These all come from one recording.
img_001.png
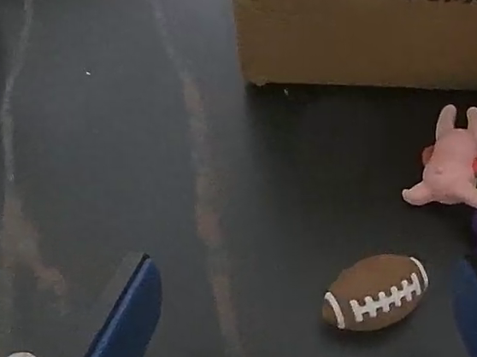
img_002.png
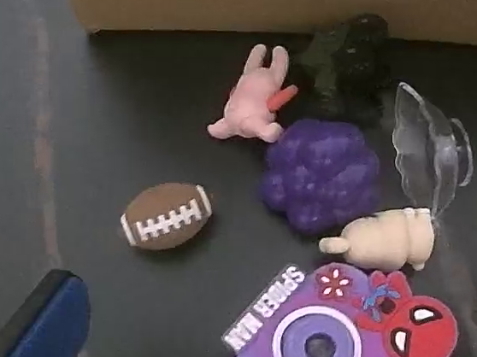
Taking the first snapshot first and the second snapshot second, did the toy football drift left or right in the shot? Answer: left
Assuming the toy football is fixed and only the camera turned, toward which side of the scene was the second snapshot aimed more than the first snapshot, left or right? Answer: right
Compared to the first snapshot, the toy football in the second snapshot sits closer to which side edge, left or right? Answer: left
